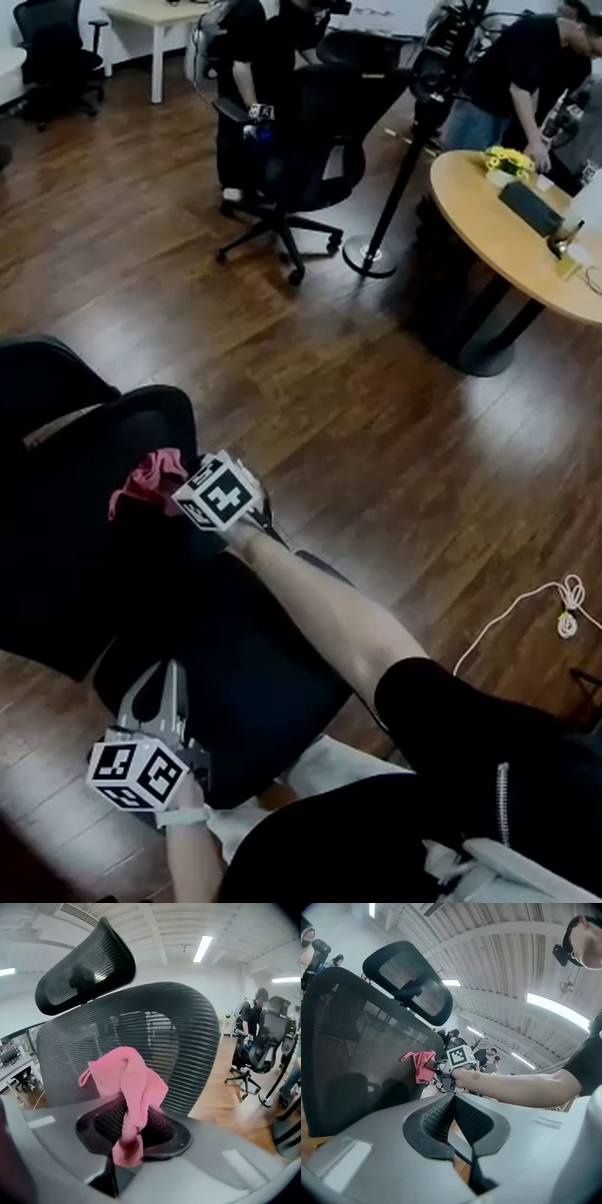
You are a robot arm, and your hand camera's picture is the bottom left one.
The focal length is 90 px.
Input: For this image, is the spot at pixel (76,996) less than 90 millimetres away from the camera? Yes or no?
Output: No.
Input: For this image, is the pink cloth at (127,1085) less than 200 millimetres away from the camera? Yes or no?
Output: Yes.
Input: For this image, is the spot at pixel (143,1112) less than 40 millimetres away from the camera? Yes or no?
Output: No.
